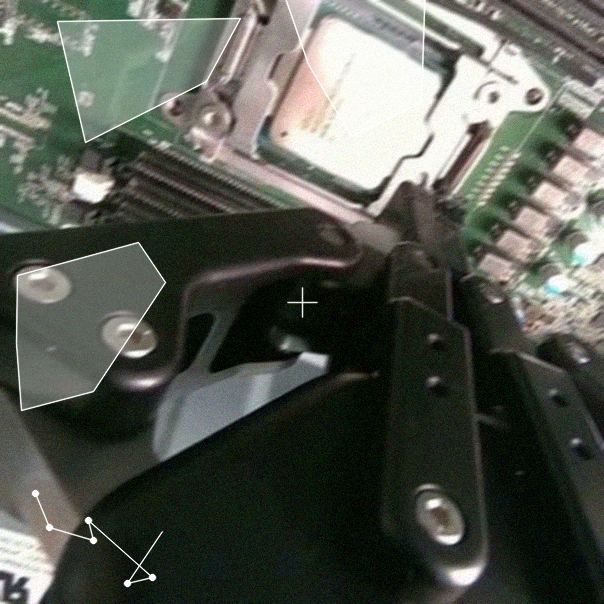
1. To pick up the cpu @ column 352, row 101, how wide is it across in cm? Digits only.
4.4
